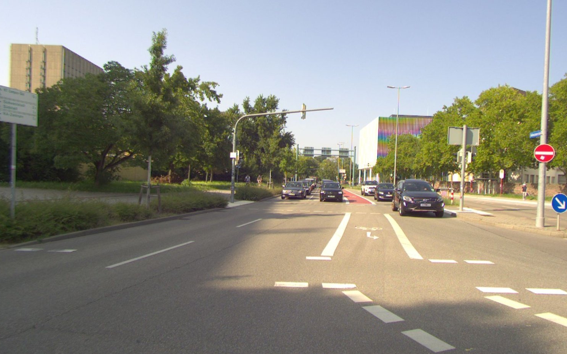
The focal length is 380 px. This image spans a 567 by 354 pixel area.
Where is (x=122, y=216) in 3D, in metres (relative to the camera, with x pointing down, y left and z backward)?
(1.22, 5.15, -12.02)

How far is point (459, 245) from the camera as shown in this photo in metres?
9.02

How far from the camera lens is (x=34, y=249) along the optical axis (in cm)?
774

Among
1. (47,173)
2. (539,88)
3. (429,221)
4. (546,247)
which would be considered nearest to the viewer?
(546,247)

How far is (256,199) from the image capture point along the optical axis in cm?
2639

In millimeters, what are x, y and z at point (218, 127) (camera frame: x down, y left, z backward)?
(-4695, 6464, -37751)

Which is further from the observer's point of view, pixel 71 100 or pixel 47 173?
pixel 47 173

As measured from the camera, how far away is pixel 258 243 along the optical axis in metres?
8.87

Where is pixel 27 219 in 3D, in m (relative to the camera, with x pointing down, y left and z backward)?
(0.98, 6.06, -8.92)

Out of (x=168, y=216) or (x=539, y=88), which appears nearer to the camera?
(x=168, y=216)

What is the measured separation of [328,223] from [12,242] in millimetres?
9096

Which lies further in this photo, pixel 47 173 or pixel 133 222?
pixel 47 173

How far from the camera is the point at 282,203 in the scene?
23.8 meters

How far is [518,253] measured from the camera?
319 inches

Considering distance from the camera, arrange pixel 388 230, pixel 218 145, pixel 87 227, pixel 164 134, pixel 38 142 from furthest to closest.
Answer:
pixel 218 145 → pixel 38 142 → pixel 164 134 → pixel 388 230 → pixel 87 227

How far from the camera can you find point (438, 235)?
420 inches

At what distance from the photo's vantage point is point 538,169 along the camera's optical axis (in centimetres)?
7803

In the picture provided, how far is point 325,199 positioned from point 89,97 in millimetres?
17691

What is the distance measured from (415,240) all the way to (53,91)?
21.8 m

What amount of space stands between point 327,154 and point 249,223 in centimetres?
5868

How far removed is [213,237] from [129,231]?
2.63 metres

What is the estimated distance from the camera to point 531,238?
10.2 metres

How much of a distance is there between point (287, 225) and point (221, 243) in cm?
394
